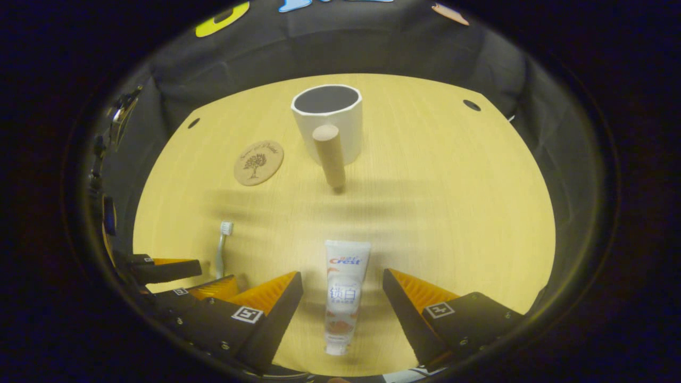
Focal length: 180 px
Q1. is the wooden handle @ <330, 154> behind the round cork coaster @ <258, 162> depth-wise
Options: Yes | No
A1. No

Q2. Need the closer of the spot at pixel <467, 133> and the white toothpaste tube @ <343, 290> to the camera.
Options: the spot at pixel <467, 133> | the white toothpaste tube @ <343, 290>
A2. the white toothpaste tube @ <343, 290>

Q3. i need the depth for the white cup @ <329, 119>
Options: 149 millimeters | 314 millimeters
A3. 149 millimeters

